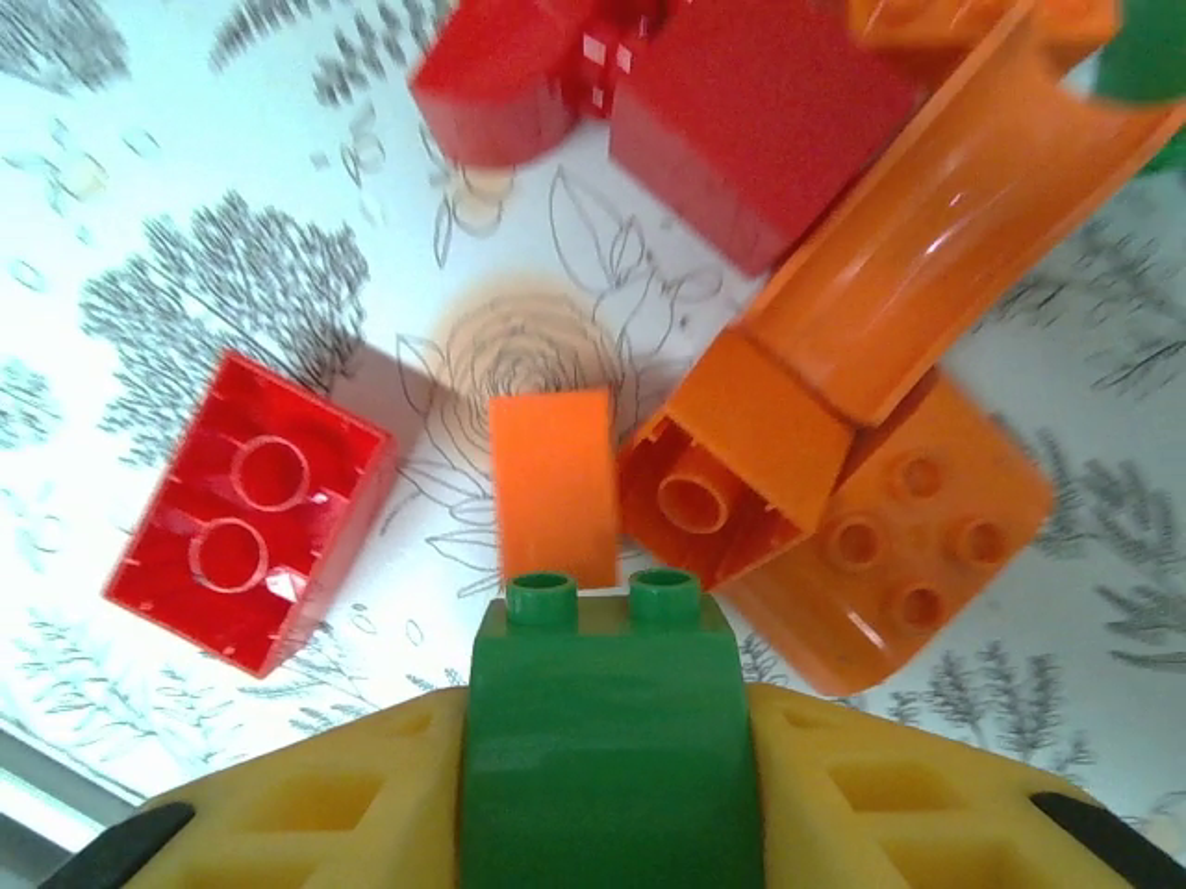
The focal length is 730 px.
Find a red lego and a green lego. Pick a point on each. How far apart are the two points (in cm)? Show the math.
Red lego: pixel (251, 510), depth ≈ 12.9 cm
Green lego: pixel (610, 732), depth ≈ 7.9 cm
Difference across the image ≈ 6.7 cm
Depth difference = 12.9 - 7.9 = 5.0 cm
Straight-line distance = √(difference across the image² + depth difference²) = √(6.7² + 5.0²) = 8.4 cm
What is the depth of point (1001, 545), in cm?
12.8
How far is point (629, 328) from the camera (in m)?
0.145
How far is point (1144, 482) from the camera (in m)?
0.148
